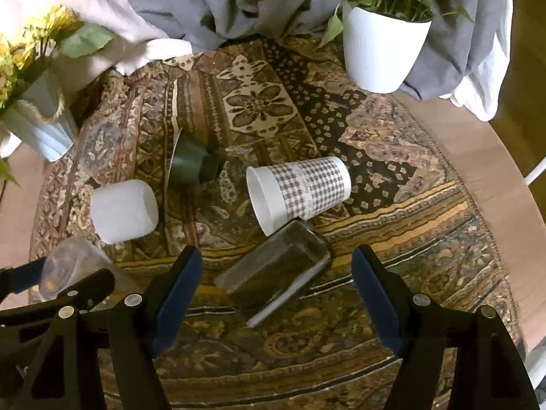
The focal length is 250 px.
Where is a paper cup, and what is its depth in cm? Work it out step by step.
Location: (285, 192)
Edges: (291, 162), (310, 218)
Size in the image = √((310 - 291)² + (218 - 162)²) = 59 px
Actual size ≈ 5.6 cm
Distance from the camera = focal length × actual size / size in the image = 250 × 5.6 / 59 = 23.7 cm
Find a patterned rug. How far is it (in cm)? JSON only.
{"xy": [314, 370], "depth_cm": 18.7}
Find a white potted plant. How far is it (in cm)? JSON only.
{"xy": [387, 16], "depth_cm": 25.1}
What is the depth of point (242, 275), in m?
0.18
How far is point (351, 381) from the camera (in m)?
0.18
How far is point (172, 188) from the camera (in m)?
0.30
